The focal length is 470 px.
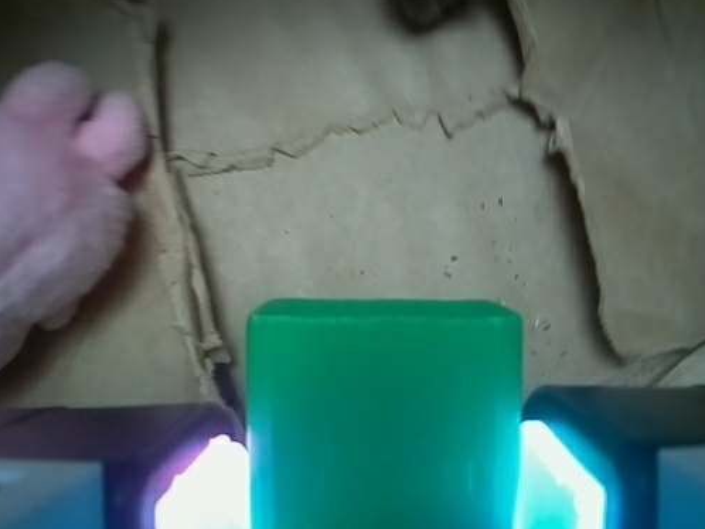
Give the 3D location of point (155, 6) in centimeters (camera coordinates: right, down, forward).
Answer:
(-5.4, -7.1, 12.4)

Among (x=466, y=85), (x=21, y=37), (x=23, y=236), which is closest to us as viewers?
(x=23, y=236)

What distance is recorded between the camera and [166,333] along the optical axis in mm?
116

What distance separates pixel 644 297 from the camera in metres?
0.130

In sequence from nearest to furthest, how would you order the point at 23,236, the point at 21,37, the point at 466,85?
1. the point at 23,236
2. the point at 21,37
3. the point at 466,85

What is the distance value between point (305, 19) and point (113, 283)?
0.090m

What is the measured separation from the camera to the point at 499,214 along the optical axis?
139 millimetres

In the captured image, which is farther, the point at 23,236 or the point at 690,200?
the point at 690,200

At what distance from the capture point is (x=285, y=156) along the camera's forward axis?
5.09 inches

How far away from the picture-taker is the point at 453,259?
0.449ft

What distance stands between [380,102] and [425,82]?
1.5 centimetres

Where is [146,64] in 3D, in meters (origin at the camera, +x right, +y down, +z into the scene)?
(-0.052, -0.050, 0.115)

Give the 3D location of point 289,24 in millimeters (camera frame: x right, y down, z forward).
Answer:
(-18, -68, 131)

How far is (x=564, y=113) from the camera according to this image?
0.456 ft

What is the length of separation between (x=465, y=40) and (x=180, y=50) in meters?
0.082

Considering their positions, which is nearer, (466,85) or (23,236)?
(23,236)

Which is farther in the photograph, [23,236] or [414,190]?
[414,190]

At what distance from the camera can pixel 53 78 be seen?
0.312ft

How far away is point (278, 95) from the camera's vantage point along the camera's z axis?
13.0 centimetres

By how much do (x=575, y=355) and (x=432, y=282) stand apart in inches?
1.98

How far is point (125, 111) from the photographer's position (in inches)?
4.27

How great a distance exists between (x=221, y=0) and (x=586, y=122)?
0.114m
